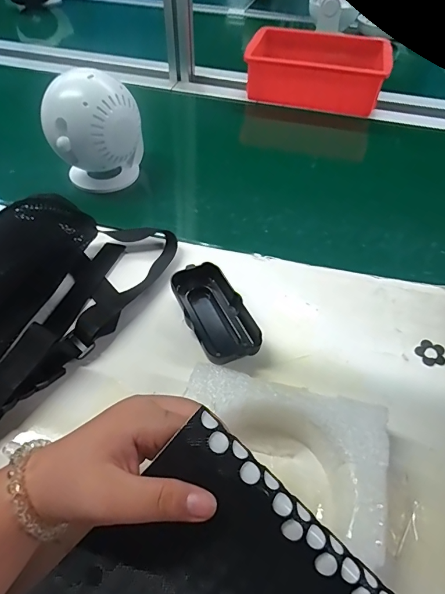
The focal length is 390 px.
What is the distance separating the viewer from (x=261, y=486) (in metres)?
0.198

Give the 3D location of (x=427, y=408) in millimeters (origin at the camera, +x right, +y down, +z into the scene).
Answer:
(171, 93, 329)

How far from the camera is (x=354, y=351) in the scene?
366mm

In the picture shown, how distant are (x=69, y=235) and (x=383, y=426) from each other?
1.078 ft

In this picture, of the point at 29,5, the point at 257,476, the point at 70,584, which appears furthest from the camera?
the point at 29,5

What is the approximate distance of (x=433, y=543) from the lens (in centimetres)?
26.4

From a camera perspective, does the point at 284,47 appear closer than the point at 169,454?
No

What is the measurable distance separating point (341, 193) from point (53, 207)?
14.64 inches

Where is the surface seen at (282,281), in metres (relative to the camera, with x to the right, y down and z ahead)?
(0.063, -0.016, 0.415)

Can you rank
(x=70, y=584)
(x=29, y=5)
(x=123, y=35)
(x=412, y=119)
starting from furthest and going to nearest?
1. (x=123, y=35)
2. (x=29, y=5)
3. (x=412, y=119)
4. (x=70, y=584)

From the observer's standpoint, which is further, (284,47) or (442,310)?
(284,47)

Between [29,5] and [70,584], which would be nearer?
[70,584]

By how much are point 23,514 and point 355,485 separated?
197mm

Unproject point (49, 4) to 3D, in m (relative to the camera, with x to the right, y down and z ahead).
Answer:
(-0.475, -0.801, 1.080)

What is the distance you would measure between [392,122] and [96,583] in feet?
2.366

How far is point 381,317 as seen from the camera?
0.393m

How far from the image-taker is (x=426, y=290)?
411 millimetres

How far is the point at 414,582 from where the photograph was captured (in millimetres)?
251

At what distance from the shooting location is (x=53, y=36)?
43.68 inches

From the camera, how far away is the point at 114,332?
0.367 metres

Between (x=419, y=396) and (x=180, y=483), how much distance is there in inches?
9.08

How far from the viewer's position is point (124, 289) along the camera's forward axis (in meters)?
0.397

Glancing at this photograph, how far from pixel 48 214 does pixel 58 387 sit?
163 millimetres
